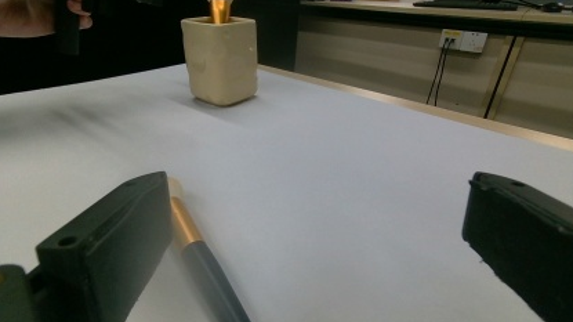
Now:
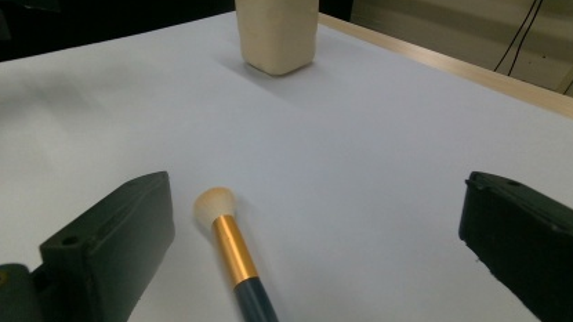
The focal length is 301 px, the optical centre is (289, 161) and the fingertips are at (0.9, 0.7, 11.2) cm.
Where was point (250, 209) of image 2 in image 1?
[202, 203]
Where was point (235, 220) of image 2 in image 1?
[184, 202]
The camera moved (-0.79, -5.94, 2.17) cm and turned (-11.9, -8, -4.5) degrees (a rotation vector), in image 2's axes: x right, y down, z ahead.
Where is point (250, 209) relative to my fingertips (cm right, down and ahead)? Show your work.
Match in image 1: (202, 203)
Lens distortion: small
Corrected for the turn = (202, 203) rotated by (11.9, 8, 4.5) degrees = (246, 135)
Disparity in y = 135 − 209 = -74 px
Pixels from centre = 135 − 161 = -26 px
Depth = (focal length × move down − pixels from centre × move ahead) / disparity = (301 × (-5.94) − (-26) × 2.17) / (-74) = (-1787.94 − (-56.42)) / (-74) = -1731.52 / (-74) = 23.4 cm
Right of the camera = (x − centre x) × depth / focal length = (250 − 289) × 23.4 / 301 = -3.0 cm
Down from the camera = (y − centre y) × depth / focal length = (209 − 161) × 23.4 / 301 = 3.7 cm
From the fingertips = (right, down, depth) − fingertips = (-3.0, 3.7, 23.4) − (0.9, 0.7, 11.2) = (-3.9, 3.0, 12.2) cm
Between the fingers? no
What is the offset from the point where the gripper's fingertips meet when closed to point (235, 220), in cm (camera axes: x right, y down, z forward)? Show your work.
Match in image 1: (184, 202)
Lens distortion: small
Corrected for the turn = (184, 202) rotated by (11.9, 8, 4.5) degrees = (229, 132)
Disparity in y = 132 − 220 = -88 px
Pixels from centre = 132 − 161 = -29 px
Depth = (focal length × move down − pixels from centre × move ahead) / disparity = (301 × (-5.94) − (-29) × 2.17) / (-88) = (-1787.94 − (-62.93)) / (-88) = -1725.01 / (-88) = 19.6 cm
Right of the camera = (x − centre x) × depth / focal length = (235 − 289) × 19.6 / 301 = -3.5 cm
Down from the camera = (y − centre y) × depth / focal length = (220 − 161) × 19.6 / 301 = 3.8 cm
From the fingertips = (right, down, depth) − fingertips = (-3.5, 3.8, 19.6) − (0.9, 0.7, 11.2) = (-4.4, 3.1, 8.4) cm
Between the fingers? no
